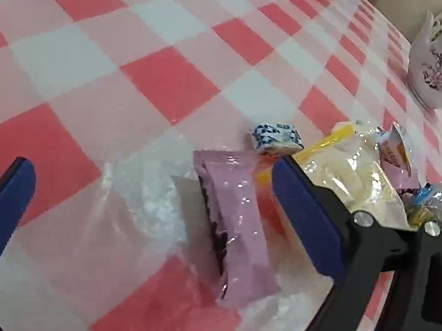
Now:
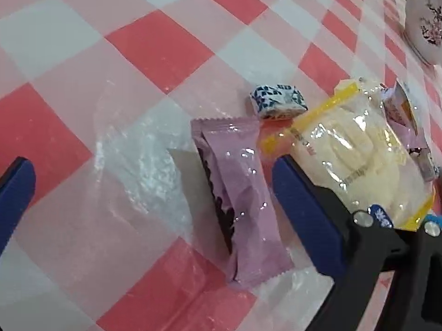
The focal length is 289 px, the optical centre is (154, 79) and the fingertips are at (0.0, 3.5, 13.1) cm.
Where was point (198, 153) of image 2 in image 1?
[198, 181]
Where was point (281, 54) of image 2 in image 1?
[283, 95]
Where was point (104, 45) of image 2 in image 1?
[119, 76]
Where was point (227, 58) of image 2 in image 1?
[232, 96]
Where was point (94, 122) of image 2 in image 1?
[104, 145]
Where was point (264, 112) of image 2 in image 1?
[262, 149]
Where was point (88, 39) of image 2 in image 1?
[104, 68]
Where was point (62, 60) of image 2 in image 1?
[78, 85]
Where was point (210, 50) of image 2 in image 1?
[217, 87]
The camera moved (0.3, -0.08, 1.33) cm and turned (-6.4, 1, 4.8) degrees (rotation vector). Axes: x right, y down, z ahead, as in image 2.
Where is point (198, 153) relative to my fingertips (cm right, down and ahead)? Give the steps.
In image 1: (198, 181)
Lens distortion: too large to triangulate
Depth ≈ 13.6 cm
Right of the camera = (x − centre x) × depth / focal length = (198 − 154) × 13.6 / 289 = 2.1 cm
Down from the camera = (y − centre y) × depth / focal length = (153 − 79) × 13.6 / 289 = 3.5 cm
From the fingertips = (right, down, depth) − fingertips = (2.1, 3.5, 13.6) − (0.0, 3.5, 13.1) = (2.1, 0.0, 0.5) cm
If I closed now, would that point be between the fingertips? maybe
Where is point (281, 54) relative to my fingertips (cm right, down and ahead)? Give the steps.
In image 1: (283, 95)
Lens distortion: too large to triangulate
Depth ≈ 22.6 cm
Right of the camera ≈ 10.7 cm
Down from the camera ≈ -2.0 cm
From the fingertips = (right, down, depth) − fingertips = (10.7, -2.0, 22.6) − (0.0, 3.5, 13.1) = (10.7, -5.5, 9.5) cm
If I closed now, would that point be between the fingertips? no
